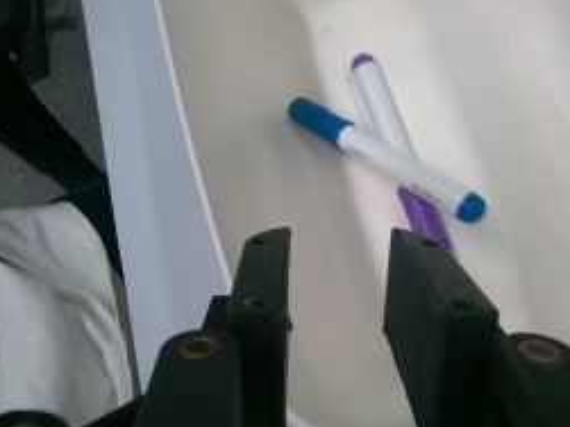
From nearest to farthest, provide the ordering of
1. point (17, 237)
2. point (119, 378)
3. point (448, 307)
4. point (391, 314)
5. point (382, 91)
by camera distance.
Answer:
point (448, 307) < point (391, 314) < point (382, 91) < point (119, 378) < point (17, 237)

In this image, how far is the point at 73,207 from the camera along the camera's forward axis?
45.0 centimetres

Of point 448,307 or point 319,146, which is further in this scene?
point 319,146

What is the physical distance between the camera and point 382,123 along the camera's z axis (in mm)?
290

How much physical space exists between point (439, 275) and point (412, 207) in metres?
0.196

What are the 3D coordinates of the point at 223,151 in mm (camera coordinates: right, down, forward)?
(-23, -23, 185)

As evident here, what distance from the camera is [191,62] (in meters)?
0.186

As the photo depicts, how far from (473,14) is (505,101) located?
2.29 inches

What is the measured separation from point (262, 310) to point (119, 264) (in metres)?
0.377

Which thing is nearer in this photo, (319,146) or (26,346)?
(319,146)

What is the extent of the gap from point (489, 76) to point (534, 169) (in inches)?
2.33

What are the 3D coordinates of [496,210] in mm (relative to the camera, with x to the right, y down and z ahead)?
(114, -2, 264)

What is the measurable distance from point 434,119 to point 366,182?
54 mm

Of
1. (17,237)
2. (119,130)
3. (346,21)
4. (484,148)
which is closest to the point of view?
(484,148)

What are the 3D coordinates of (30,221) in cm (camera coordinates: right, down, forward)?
(-23.0, 0.7, 44.8)

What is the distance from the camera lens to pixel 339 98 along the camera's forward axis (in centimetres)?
30.6

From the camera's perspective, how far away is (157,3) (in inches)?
6.85

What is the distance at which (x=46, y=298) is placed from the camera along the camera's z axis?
0.388m

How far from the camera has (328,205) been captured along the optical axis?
0.274 m

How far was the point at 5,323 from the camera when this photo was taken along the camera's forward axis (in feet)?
1.235

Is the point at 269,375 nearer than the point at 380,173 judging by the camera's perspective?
Yes

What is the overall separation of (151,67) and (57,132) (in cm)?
25.1

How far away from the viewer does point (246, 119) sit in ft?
0.760
